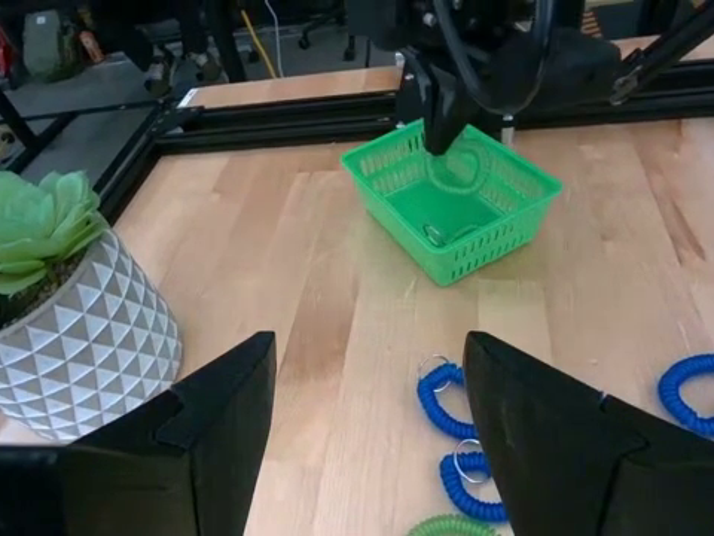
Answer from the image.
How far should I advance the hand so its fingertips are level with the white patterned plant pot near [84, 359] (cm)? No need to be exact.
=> Still 16 centimetres.
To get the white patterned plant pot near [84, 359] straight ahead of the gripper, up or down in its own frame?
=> The gripper should go down.
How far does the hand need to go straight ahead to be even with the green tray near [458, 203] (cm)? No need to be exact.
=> 34 centimetres in the pointing direction.
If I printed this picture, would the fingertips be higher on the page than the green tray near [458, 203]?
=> No.
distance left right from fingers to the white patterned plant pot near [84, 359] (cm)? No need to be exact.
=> Looks like 16 centimetres left.
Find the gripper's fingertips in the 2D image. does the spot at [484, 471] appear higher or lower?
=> The spot at [484, 471] is lower in the 2D image.
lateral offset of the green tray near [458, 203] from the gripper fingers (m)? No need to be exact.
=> For the green tray near [458, 203]: 0.11 metres right.
